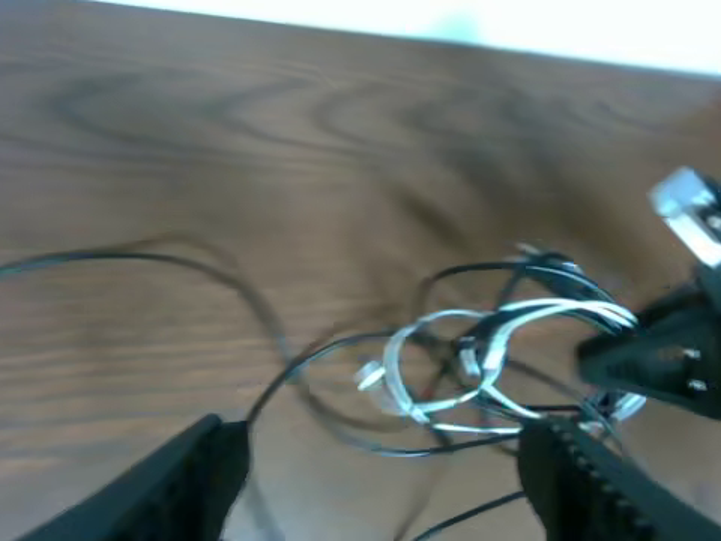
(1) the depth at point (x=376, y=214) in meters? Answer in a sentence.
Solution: The estimated depth of point (x=376, y=214) from the camera is 0.446 m.
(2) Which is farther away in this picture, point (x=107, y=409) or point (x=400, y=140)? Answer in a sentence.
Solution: Of point (x=107, y=409) and point (x=400, y=140), the one farther from the camera is point (x=400, y=140).
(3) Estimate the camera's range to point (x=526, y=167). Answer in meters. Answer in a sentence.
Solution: From where the picture was taken, point (x=526, y=167) is about 0.543 m away.
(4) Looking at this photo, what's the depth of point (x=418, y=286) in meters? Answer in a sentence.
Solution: From where the picture was taken, point (x=418, y=286) is about 0.440 m away.
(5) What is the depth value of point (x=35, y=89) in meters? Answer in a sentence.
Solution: The camera is separated from point (x=35, y=89) by 0.368 m.
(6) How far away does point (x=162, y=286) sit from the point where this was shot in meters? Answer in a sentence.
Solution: The distance between the lens and point (x=162, y=286) is 0.359 m.
